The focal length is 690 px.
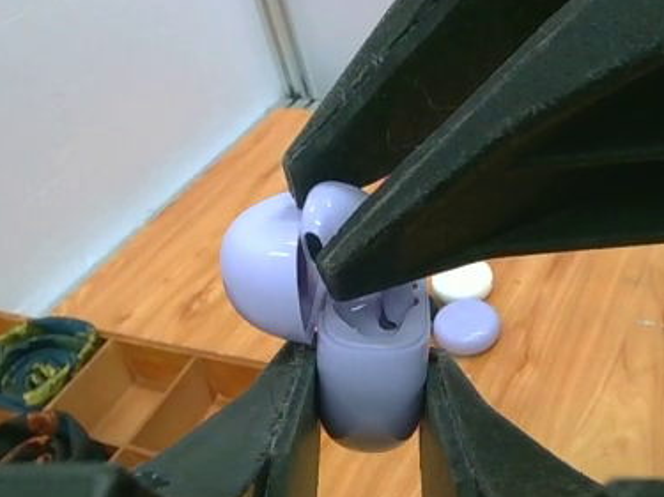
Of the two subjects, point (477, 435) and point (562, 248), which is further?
point (562, 248)

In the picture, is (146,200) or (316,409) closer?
(316,409)

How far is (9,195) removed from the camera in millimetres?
675

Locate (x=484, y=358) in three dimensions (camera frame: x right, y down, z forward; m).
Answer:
(0.110, 0.079, 0.492)

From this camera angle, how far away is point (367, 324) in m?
0.118

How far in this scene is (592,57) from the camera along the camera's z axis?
0.080m

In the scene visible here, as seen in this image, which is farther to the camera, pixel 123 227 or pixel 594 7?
pixel 123 227

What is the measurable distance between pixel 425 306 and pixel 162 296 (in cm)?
56.4

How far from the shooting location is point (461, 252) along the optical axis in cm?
11.3

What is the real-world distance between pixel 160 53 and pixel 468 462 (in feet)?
2.617

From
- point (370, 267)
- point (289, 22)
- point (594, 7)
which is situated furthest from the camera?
point (289, 22)

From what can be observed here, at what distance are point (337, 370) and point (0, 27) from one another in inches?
25.65

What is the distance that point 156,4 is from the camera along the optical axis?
796mm

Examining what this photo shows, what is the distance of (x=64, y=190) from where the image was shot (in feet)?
2.376

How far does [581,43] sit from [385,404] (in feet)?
0.214

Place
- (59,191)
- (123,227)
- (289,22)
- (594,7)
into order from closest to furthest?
(594,7)
(59,191)
(123,227)
(289,22)

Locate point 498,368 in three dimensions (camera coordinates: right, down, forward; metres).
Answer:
(0.118, 0.085, 0.481)

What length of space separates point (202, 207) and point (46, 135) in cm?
17.1

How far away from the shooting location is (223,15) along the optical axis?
88.6cm

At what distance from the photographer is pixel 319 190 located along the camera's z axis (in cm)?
11.8

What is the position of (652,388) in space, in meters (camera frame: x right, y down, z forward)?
(0.208, 0.091, 0.433)

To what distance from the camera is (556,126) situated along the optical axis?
8.9 centimetres

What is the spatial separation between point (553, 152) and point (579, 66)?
0.053 feet
